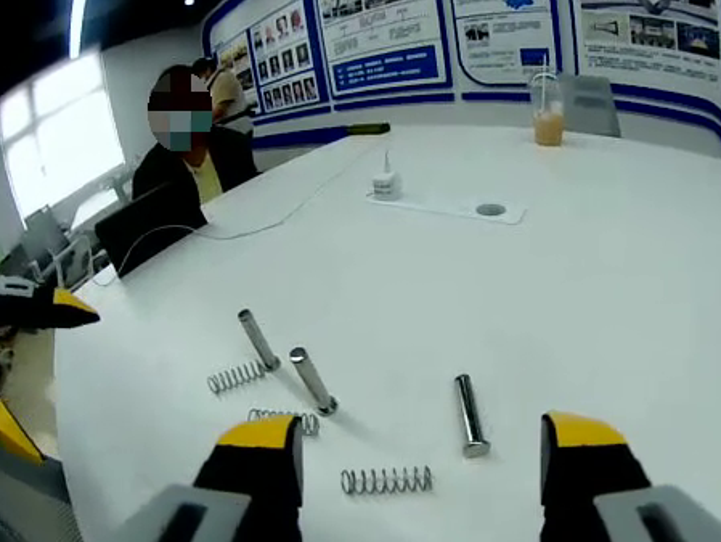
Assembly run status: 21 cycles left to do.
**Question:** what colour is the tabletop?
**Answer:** The tabletop is white.

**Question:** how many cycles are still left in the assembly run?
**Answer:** 21 cycles

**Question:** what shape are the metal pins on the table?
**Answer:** They're straight cylinders with a wider flat head at one end.

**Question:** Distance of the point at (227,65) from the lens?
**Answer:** Approximately 354.9 cm.

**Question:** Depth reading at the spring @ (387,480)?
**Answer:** Roughly 17.4 cm from the viewpoint.

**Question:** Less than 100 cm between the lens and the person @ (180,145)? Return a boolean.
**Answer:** True

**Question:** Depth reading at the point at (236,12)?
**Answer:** It's 292.2 cm away.

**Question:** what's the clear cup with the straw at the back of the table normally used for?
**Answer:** It's used for holding a drink and sipping it through the straw.

